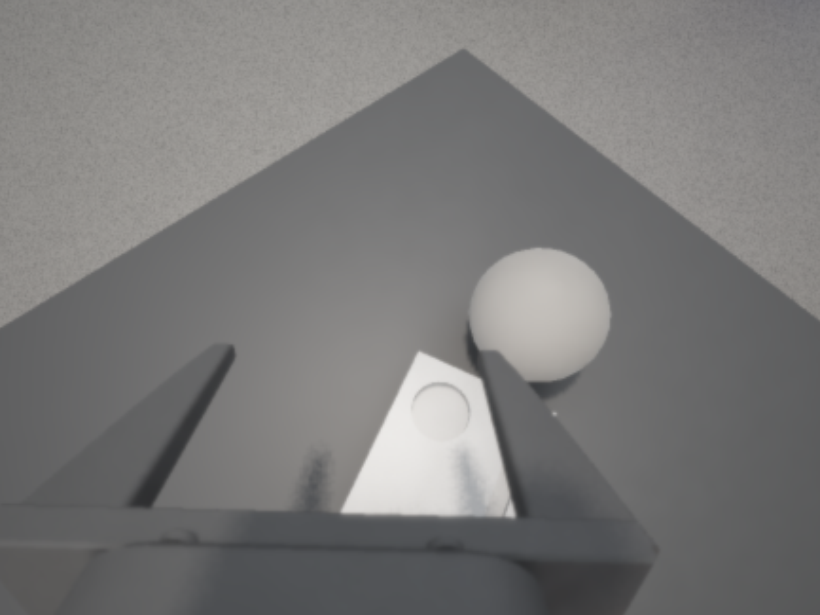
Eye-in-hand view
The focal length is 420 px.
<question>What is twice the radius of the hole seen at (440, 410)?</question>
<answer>3 cm.</answer>
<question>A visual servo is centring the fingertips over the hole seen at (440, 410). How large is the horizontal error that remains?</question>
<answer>3 cm.</answer>
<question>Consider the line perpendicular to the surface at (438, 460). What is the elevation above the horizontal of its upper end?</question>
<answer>90°.</answer>
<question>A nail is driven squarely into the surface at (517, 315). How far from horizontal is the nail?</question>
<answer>52°.</answer>
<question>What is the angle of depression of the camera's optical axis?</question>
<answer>66°.</answer>
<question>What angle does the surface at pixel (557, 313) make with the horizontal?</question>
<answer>21°.</answer>
